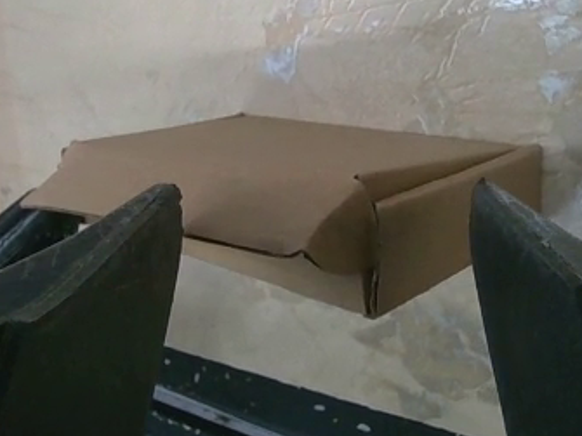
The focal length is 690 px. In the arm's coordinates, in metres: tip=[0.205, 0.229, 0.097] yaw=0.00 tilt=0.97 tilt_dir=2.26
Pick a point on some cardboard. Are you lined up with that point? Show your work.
Cardboard: at (346, 216)
Going straight down, the gripper lands at: (321, 200)
Gap right in the image ≈ 0.008 m
Gap up in the image ≈ -0.002 m
Image right, in the arm's axes = (cos(yaw), sin(yaw)) = (cos(0.00), sin(0.00)) = (1.000, 0.000)
Image up, in the arm's axes = (-sin(yaw), cos(yaw)) = (0.000, 1.000)
Move = gap right × image right + gap up × image up = 0.008 × (1.000, 0.000) + (-0.002) × (0.000, 1.000) = (0.008, -0.002) m
New position = tip + move = (0.205, 0.229) + (0.008, -0.002) = (0.213, 0.227) m
Length of the move = √(0.008² + (-0.002)²) = 0.008 m
Lined up (within 0.02 m)? 0.008 < 0.02, so yes
